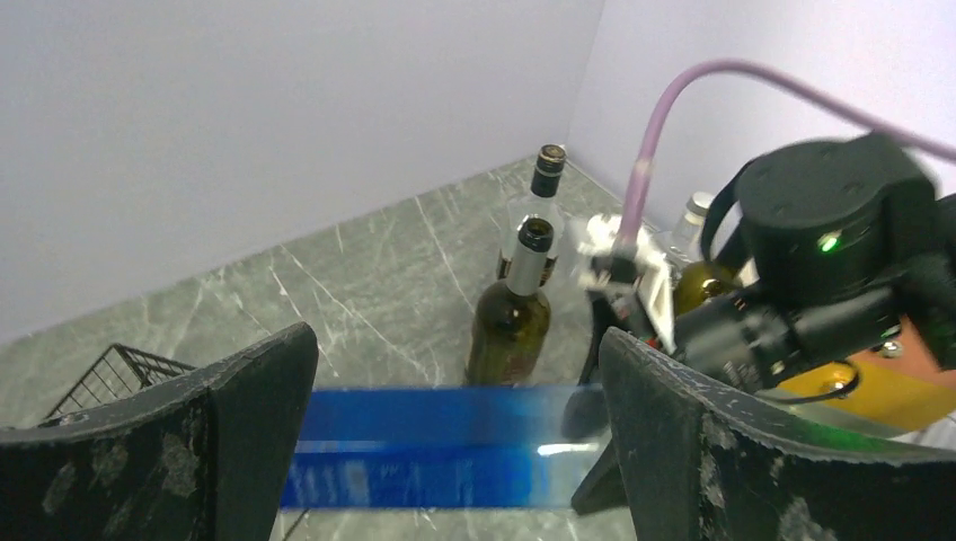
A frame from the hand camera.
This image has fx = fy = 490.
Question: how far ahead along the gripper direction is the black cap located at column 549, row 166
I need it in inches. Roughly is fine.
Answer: About 13 inches.

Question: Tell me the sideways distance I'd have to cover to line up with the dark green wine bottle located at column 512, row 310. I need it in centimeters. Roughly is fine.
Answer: Something like 4 centimeters right.

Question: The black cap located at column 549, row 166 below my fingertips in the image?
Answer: No.

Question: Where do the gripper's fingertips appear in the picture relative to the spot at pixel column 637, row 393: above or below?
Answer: The gripper's fingertips appear above the spot at pixel column 637, row 393 in the picture.

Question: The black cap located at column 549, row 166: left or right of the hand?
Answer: right

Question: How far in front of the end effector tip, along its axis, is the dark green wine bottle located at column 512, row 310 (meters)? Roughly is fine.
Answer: 0.18 meters.

